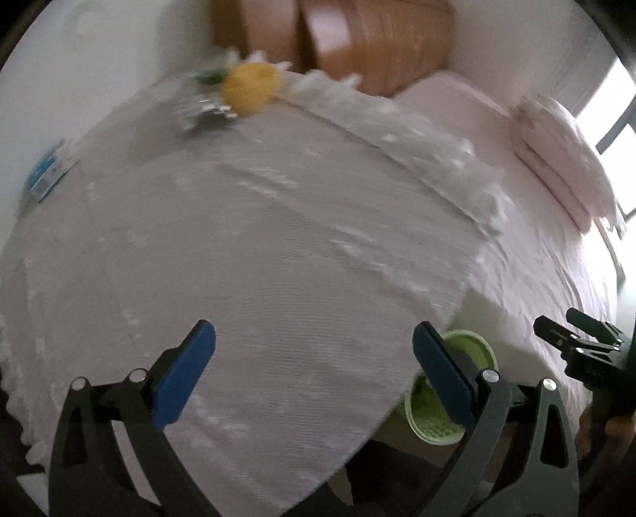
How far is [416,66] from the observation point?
748 mm

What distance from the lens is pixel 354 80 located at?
0.271 m

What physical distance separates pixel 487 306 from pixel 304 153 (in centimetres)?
58.7

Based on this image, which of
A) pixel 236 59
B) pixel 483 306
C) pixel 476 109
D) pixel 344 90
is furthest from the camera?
pixel 476 109

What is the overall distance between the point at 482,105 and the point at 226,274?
150.7 centimetres

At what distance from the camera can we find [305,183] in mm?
219

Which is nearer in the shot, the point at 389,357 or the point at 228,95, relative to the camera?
the point at 389,357

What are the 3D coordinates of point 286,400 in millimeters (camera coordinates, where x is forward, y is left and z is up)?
(152, 19, -100)

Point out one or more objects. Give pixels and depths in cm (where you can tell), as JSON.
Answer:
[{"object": "wastebasket", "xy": [437, 414], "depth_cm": 51.6}, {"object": "bright window", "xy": [612, 111]}, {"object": "yellow flower-like ornament", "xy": [251, 88], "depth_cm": 23.2}, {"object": "blurred blue-and-white packet", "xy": [48, 171]}, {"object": "white lace cloth", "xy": [247, 255]}]

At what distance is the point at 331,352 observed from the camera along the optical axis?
0.546 ft

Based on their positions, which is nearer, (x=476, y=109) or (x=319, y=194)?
(x=319, y=194)

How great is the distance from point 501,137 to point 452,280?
3.815 ft

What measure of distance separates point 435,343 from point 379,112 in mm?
281

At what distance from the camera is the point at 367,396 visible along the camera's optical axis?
0.154 m

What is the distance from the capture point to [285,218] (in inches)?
8.05

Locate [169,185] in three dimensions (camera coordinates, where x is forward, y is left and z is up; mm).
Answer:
(216, 151, 78)

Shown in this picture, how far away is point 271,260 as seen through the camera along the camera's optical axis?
7.49 inches

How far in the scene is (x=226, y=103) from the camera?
23.8 cm
